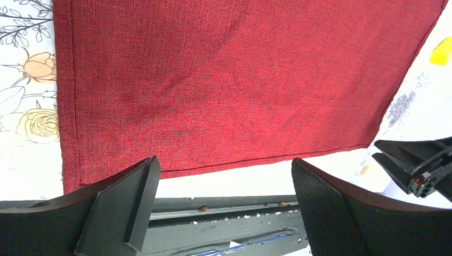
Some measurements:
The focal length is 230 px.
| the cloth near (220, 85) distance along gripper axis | 83 millimetres |
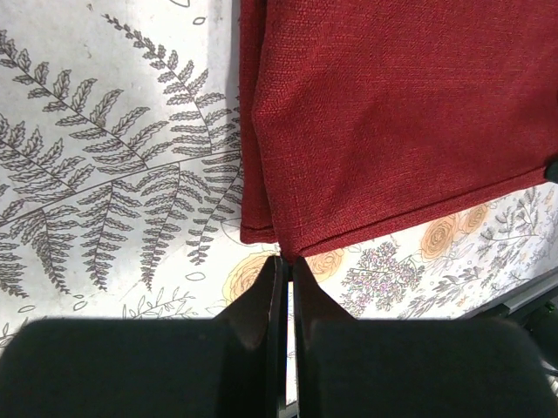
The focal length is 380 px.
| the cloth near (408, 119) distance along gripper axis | 76 millimetres |
